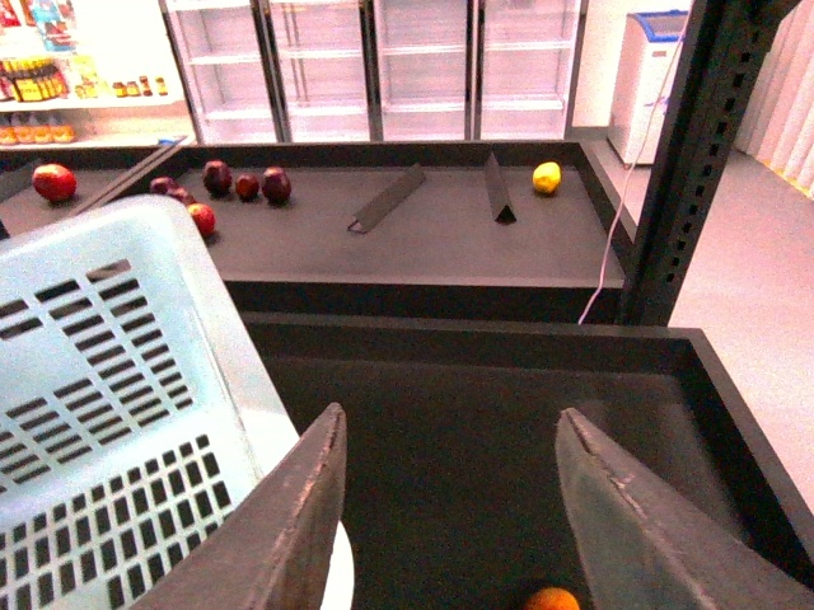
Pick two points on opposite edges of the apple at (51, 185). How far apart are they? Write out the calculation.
Physical size ≈ 9.1 cm
Edges: (44, 196), (64, 168)
Apparent size = √((64 − 44)² + (196 − 168)²) = 34 px
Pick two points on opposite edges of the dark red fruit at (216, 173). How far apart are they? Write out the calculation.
Physical size ≈ 9.3 cm
Edges: (216, 160), (216, 196)
Apparent size = 196 − 160 = 36 px
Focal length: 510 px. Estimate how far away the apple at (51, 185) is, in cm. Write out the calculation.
Distance = focal length × physical size / apparent size = 510 × 9.1 / 34 = 136.5 cm
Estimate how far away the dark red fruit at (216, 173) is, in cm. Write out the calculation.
Distance = focal length × physical size / apparent size = 510 × 9.3 / 36 = 131.8 cm
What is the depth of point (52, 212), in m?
1.300
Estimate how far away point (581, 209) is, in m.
1.173
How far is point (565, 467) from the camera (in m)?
0.093
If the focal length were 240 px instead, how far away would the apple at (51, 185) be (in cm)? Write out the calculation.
Distance = focal length × physical size / apparent size = 240 × 9.1 / 34 = 64.2 cm
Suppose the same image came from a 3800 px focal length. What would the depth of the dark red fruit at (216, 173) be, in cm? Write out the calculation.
Distance = focal length × physical size / apparent size = 3800 × 9.3 / 36 = 981.7 cm
